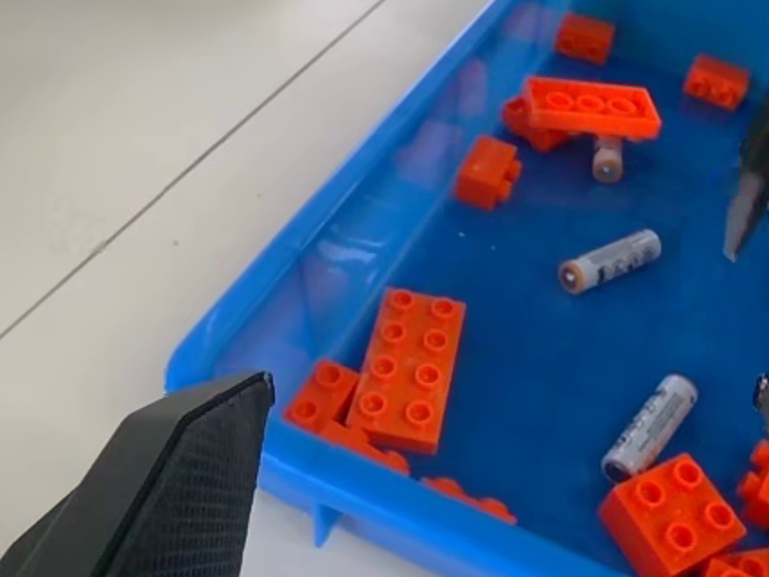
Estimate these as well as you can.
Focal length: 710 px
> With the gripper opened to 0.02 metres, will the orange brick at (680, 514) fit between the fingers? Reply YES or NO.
NO
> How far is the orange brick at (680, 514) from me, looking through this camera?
around 20.8 centimetres
